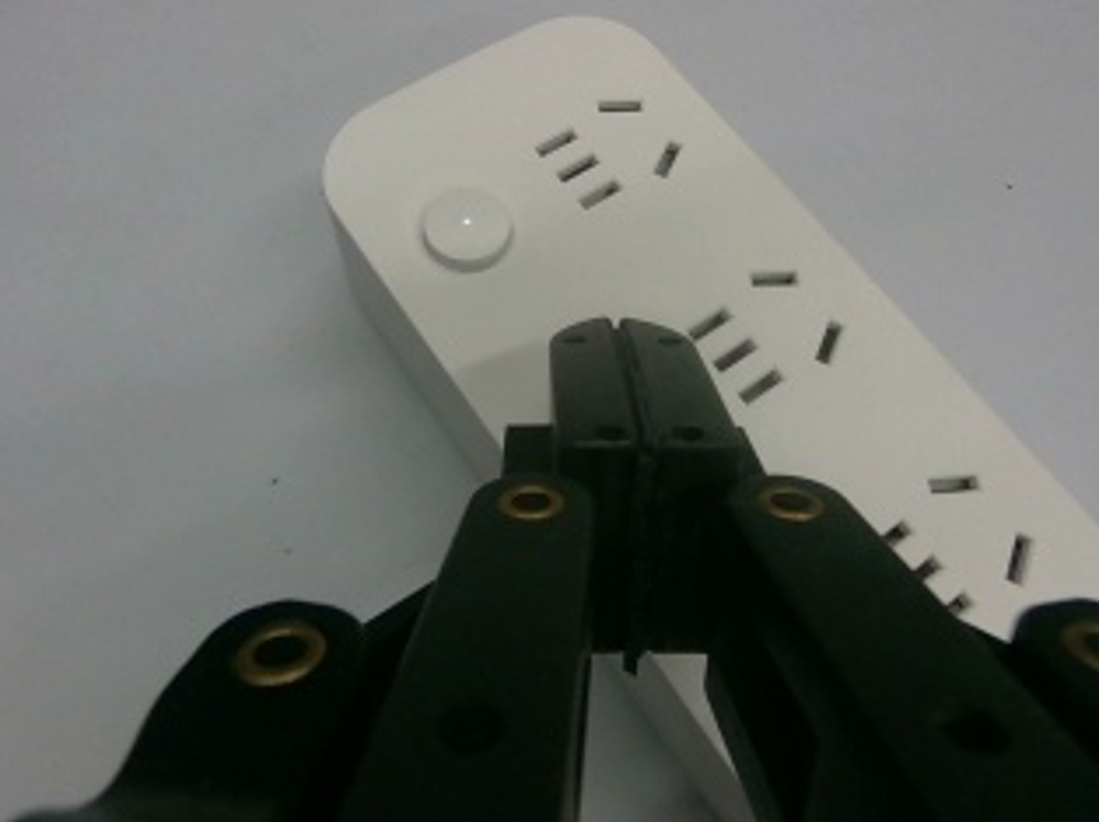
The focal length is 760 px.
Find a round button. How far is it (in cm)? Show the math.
Location: (467, 225)
Edge pixels: (421, 229), (512, 229)
Apparent size = 512 - 421 = 91 px
Physical size ~ 1.5 cm
Distance = focal length * physical size / apparent size = 760 * 1.5 / 91 = 12.5 cm
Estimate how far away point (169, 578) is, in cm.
13.3
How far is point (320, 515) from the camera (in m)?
0.138
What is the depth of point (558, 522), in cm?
7.3
